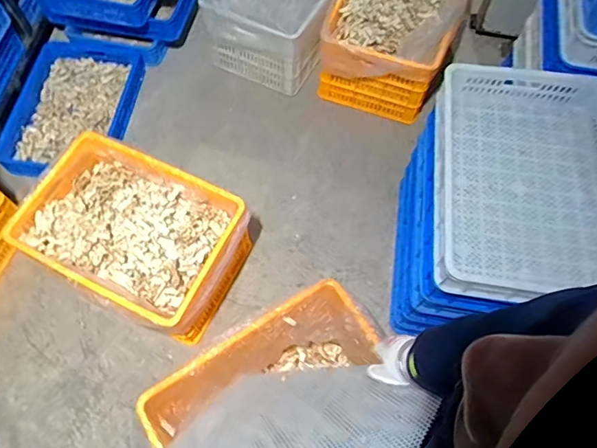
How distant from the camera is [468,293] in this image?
1040 millimetres

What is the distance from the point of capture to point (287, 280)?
1.592m

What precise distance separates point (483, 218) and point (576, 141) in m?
0.329

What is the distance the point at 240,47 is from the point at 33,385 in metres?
1.410

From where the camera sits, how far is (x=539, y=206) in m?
1.145

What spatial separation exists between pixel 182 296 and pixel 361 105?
3.445 feet

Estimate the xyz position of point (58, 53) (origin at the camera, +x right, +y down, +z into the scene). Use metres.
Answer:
(-1.057, -0.747, 1.977)

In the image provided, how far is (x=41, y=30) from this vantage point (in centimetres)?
198.6

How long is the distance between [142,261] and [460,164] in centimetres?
91.4

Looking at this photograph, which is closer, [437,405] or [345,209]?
[437,405]

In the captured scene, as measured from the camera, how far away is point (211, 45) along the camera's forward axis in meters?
1.882

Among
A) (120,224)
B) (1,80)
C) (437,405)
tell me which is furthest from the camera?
(1,80)

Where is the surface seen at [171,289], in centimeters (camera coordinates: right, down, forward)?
(-36.0, 18.5, 128.8)

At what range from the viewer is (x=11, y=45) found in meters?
1.788

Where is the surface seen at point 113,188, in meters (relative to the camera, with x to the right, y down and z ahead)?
(-0.589, -0.113, 1.443)

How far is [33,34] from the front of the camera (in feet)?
6.347

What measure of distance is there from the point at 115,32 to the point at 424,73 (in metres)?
1.311

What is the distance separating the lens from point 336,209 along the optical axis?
5.271 ft

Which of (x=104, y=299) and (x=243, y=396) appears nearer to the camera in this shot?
(x=243, y=396)

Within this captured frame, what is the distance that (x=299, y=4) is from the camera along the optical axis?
161.3 cm

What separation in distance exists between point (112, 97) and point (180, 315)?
1.154 meters

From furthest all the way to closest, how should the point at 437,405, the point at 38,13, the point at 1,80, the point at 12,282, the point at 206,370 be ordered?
the point at 38,13
the point at 1,80
the point at 12,282
the point at 206,370
the point at 437,405

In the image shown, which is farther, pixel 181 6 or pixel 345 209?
pixel 181 6
